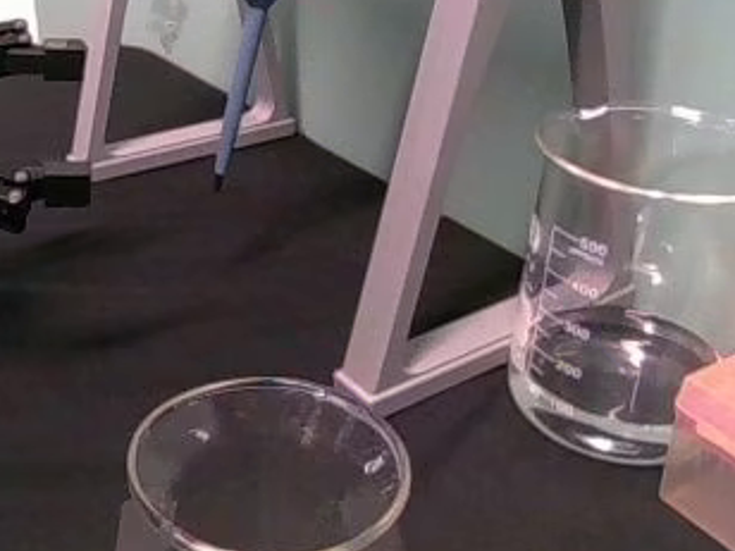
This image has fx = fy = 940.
Input: closer to camera: the spot at x=316, y=15 or the spot at x=418, y=530?
Output: spot at x=418, y=530
Input: For this image, determine the depth of the spot at x=540, y=306. (in centimetres)
Output: 37.5
Input: camera to the spot at x=204, y=187 distance pls
(in centimetres)
Output: 57.7
Input: Does the spot at x=17, y=358 or the spot at x=134, y=144 sit farther from the camera?
Output: spot at x=134, y=144
